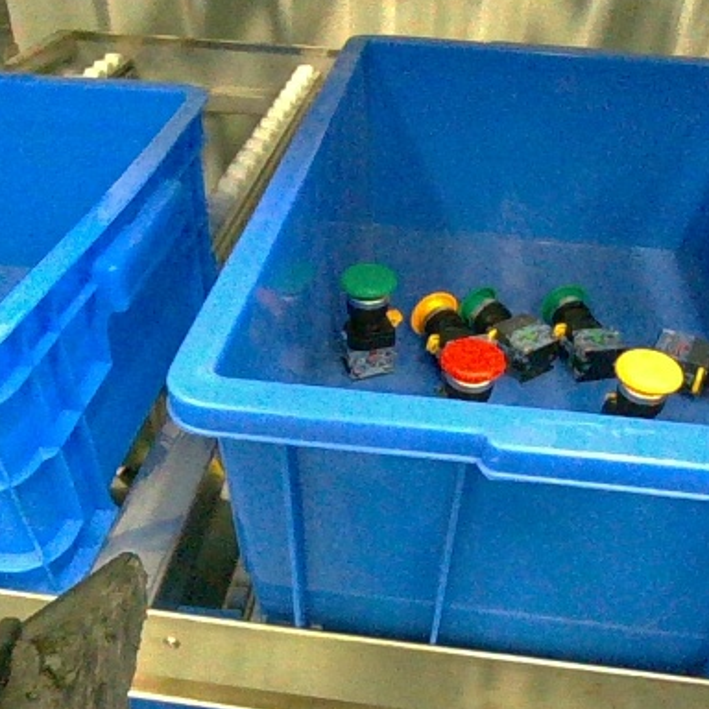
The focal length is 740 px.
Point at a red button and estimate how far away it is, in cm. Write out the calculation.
Position in the image: (473, 360)
Endpoints: (440, 360), (504, 360)
Apparent size = 504 − 440 = 64 px
True size ≈ 4.4 cm
Depth = focal length × true size / apparent size = 740 × 4.4 / 64 = 50.9 cm
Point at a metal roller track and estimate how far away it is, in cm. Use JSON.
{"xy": [377, 667], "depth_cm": 33.4}
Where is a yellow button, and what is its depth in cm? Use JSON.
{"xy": [648, 372], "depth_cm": 48.3}
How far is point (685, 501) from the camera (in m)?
0.27
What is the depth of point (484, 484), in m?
0.28
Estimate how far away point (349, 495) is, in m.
0.31
